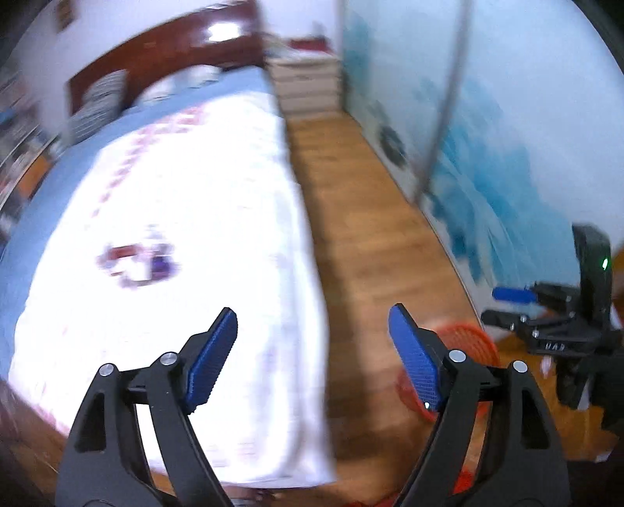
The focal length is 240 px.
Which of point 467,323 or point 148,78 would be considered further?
point 148,78

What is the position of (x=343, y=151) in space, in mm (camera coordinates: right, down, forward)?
(194, -606, 1379)

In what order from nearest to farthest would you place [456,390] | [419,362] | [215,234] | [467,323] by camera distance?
[456,390] → [419,362] → [215,234] → [467,323]

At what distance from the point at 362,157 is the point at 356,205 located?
0.428 metres

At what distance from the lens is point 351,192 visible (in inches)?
45.47

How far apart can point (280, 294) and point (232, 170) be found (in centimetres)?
30.4

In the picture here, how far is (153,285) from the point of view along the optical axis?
309 millimetres

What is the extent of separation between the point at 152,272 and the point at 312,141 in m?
1.387

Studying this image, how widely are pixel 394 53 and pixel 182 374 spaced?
4.303ft

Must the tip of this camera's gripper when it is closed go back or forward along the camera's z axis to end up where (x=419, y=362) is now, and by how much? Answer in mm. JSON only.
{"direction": "back", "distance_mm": 50}

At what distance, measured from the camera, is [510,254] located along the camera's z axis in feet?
1.828

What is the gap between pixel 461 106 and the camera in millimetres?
593

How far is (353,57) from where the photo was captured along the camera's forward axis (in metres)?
1.250

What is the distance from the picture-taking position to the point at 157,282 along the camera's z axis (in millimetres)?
313

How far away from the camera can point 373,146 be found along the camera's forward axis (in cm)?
138.2

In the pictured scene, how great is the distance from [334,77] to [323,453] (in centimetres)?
190.7

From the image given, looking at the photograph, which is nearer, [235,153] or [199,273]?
[199,273]

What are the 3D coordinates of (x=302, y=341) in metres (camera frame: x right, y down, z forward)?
(-0.013, 0.114, 0.285)

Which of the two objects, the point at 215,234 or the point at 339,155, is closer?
the point at 215,234

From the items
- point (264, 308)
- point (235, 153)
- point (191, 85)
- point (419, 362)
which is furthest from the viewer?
point (191, 85)

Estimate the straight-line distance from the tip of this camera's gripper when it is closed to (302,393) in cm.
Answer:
16.9

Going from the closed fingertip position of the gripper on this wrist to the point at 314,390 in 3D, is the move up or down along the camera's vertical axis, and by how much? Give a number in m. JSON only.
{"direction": "down", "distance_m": 0.126}

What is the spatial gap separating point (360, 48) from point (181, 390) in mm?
1744

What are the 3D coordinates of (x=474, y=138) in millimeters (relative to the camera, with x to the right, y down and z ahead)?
(539, -372, 596)

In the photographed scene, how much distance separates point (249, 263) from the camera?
329 millimetres

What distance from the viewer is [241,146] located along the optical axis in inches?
21.02

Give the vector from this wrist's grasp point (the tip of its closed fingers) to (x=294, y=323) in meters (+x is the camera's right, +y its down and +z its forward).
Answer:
(-0.023, 0.059, 0.168)
